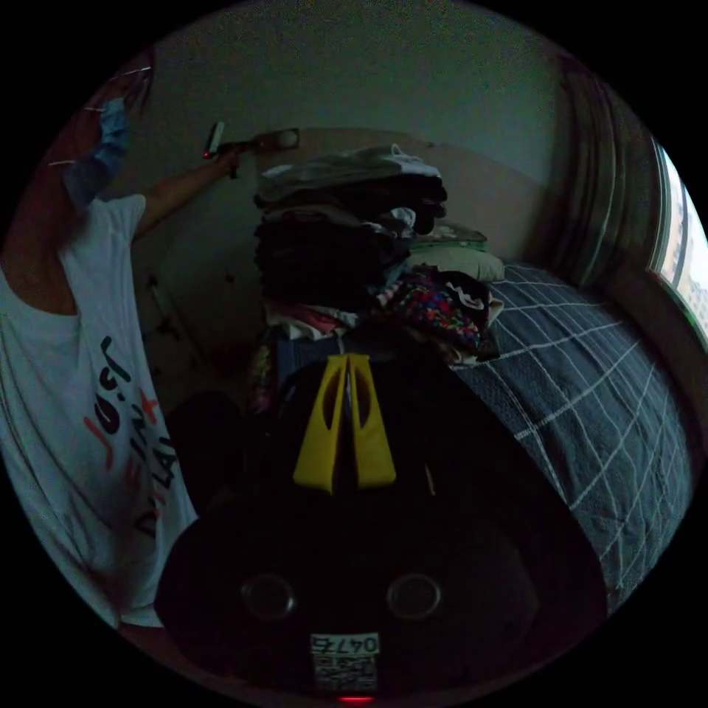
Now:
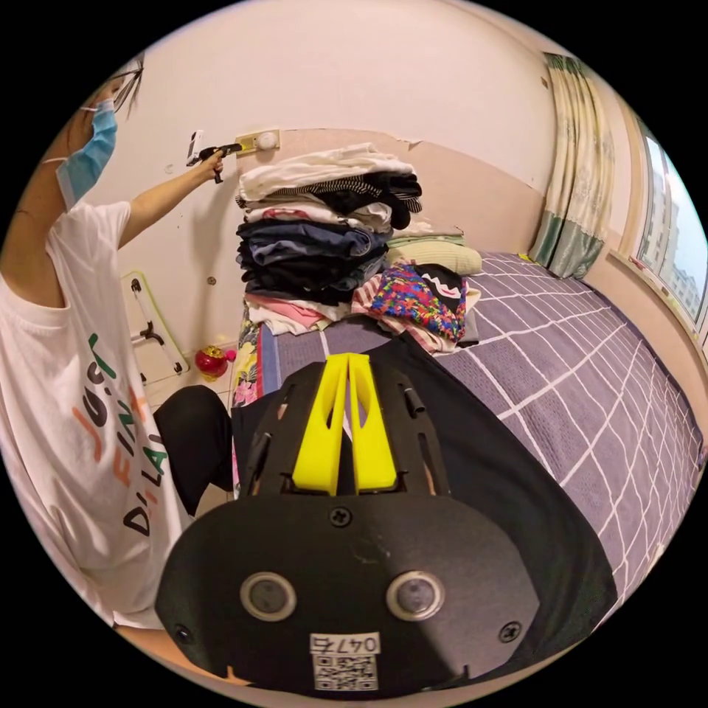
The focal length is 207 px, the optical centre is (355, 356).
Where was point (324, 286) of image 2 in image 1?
[344, 292]
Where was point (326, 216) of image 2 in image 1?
[347, 219]
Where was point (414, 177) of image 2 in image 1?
[439, 181]
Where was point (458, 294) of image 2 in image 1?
[481, 305]
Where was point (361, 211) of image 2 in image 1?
[385, 215]
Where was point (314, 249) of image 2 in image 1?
[334, 253]
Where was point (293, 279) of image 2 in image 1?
[312, 284]
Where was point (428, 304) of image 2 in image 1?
[450, 315]
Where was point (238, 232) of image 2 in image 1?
[256, 233]
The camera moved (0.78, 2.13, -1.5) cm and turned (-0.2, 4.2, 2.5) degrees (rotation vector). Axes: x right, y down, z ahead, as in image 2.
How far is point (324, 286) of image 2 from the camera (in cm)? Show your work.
In image 1: (344, 292)
Lens distortion: small
Without the rotation = (344, 292) rotated by (0.2, -4.2, -2.5) degrees = (326, 292)
Shift in y = 292 - 286 = 6 px, too small to triangulate
Depth: about 52.9 cm
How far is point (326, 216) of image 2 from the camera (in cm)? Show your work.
In image 1: (347, 219)
Lens distortion: too large to triangulate
Depth: about 41.0 cm
